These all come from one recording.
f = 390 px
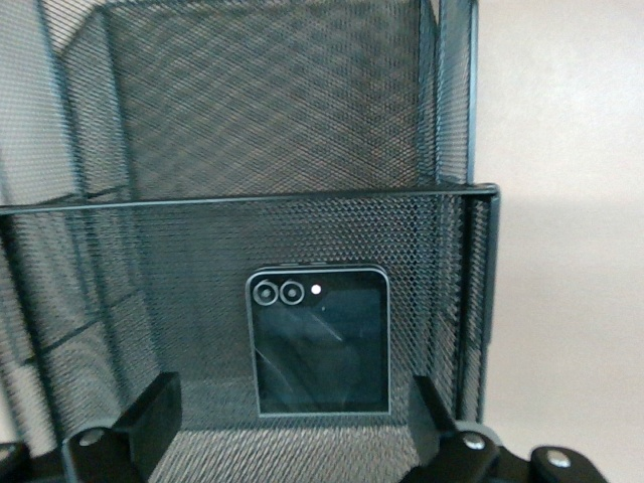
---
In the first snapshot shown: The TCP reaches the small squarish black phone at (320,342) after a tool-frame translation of 0.009 m to the right, 0.002 m up and 0.044 m forward.
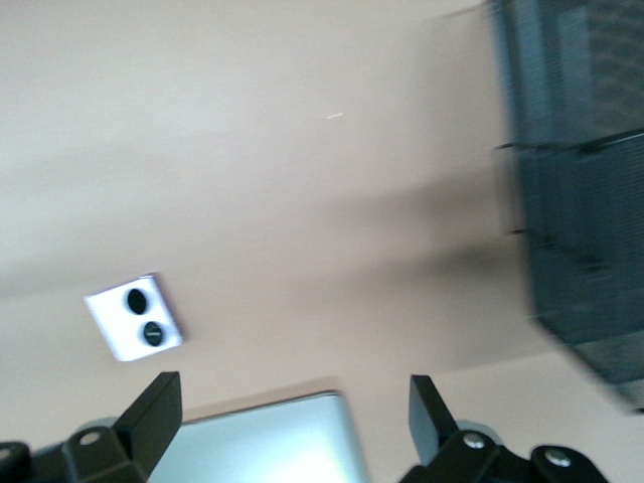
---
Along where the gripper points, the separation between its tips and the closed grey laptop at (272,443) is 0.276 m.
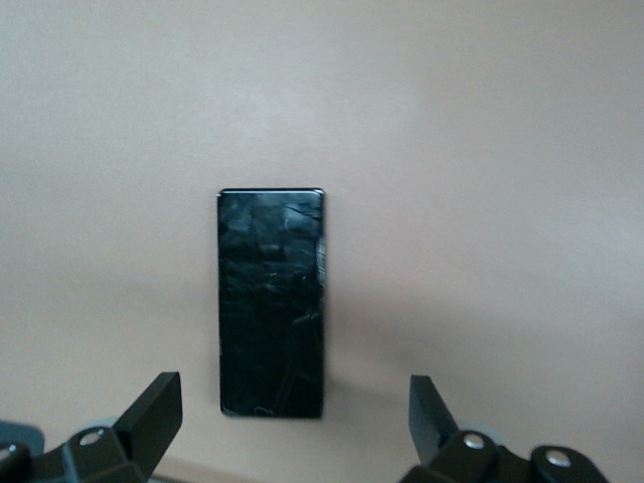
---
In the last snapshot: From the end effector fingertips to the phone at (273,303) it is 0.102 m.
